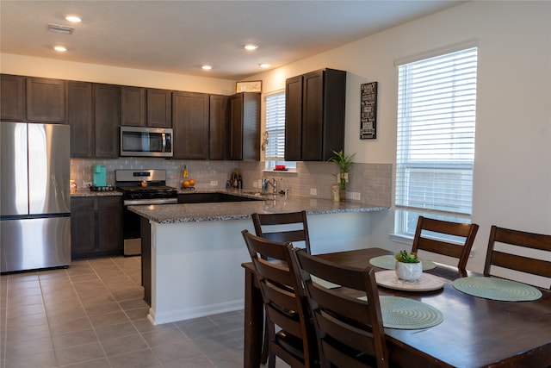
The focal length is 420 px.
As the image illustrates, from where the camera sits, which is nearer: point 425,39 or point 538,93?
point 538,93

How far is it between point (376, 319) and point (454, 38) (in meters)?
2.99

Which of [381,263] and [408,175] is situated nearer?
[381,263]

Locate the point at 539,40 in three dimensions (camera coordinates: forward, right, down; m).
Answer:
(2.96, 1.86, -1.01)

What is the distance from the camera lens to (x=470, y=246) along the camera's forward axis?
7.86ft

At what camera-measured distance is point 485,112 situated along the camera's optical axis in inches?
130

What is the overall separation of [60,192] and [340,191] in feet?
10.6

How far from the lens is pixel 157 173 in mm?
6422

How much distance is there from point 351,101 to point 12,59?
4339mm

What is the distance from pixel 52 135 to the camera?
15.9ft

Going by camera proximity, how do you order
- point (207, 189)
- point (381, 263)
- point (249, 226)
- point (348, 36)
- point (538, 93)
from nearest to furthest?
point (381, 263), point (538, 93), point (249, 226), point (348, 36), point (207, 189)

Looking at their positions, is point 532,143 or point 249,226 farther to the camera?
point 249,226

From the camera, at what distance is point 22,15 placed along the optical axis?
388cm

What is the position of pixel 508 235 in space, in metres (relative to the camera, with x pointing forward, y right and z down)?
(2.30, 1.28, 0.28)

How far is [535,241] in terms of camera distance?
7.14 feet

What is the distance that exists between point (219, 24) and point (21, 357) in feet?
10.4

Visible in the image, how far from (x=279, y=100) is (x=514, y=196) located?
11.6 ft

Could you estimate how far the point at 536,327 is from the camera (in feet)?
4.96

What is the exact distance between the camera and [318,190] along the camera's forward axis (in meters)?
5.14

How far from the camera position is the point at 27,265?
189 inches

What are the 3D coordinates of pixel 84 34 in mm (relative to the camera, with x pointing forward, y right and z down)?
(4418, -2005, -1575)

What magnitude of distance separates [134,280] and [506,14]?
4226 mm

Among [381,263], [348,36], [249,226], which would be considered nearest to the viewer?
[381,263]
